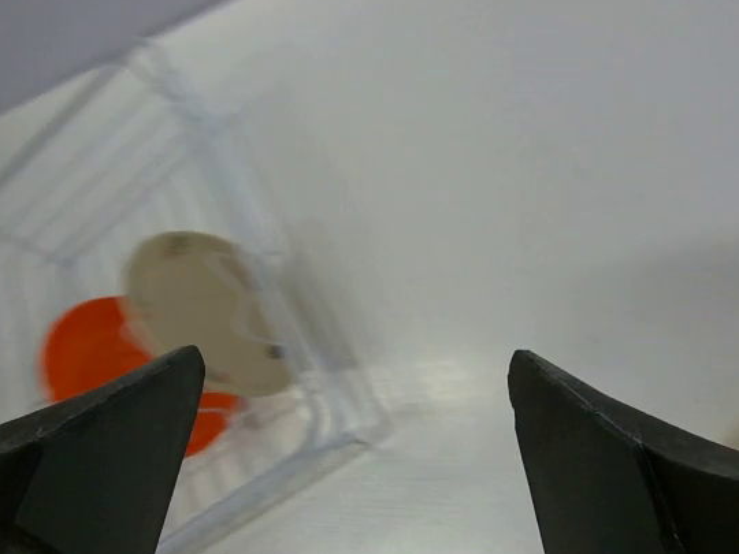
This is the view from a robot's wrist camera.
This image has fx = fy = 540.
depth reading for the speckled beige plate at column 189, row 293: 38 centimetres
lateral correction for the speckled beige plate at column 189, row 293: 13 centimetres to the left
the orange plate at column 85, row 353 depth value: 39 centimetres
side offset the orange plate at column 85, row 353: 20 centimetres to the left
